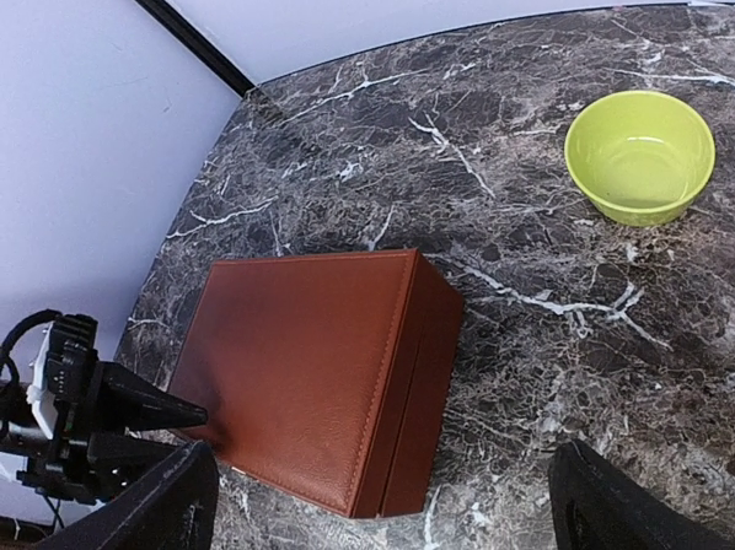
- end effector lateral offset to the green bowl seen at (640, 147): 21 centimeters right.
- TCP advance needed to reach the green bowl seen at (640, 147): 24 centimeters.
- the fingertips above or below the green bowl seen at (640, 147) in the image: Below.
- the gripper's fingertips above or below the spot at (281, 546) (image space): Above.
